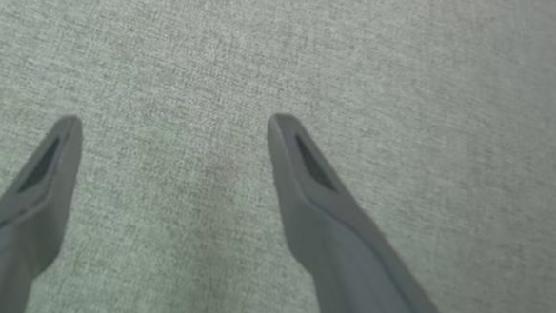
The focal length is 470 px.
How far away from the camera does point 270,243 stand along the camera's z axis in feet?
0.445

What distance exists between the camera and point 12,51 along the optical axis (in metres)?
0.120

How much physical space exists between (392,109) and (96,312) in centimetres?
11.3

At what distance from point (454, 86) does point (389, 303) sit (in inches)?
5.01

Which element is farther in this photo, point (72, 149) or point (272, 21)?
point (272, 21)

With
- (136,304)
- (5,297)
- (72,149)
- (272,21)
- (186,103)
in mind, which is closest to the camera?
(5,297)

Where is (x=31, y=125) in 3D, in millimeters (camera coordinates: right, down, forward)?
(-68, -8, 117)

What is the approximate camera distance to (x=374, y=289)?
0.073 m

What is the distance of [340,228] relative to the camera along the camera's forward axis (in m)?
0.081

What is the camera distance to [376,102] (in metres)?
0.164

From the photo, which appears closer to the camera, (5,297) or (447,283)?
(5,297)

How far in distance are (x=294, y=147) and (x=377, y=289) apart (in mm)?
34

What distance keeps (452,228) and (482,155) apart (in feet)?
0.100

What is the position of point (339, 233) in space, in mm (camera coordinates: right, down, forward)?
(10, 12, 80)

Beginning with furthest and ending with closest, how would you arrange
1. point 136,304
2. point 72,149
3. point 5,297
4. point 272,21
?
point 272,21 > point 136,304 > point 72,149 > point 5,297

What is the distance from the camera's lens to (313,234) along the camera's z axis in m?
0.085

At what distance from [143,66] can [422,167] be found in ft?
0.312

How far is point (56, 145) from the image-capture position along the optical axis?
8.9cm

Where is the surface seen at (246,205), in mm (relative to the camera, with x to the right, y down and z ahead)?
(-9, 14, 136)

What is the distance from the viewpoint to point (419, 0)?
19.0 cm

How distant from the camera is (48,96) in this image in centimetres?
12.1

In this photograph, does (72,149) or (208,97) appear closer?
(72,149)

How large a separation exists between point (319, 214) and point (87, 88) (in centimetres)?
8.1
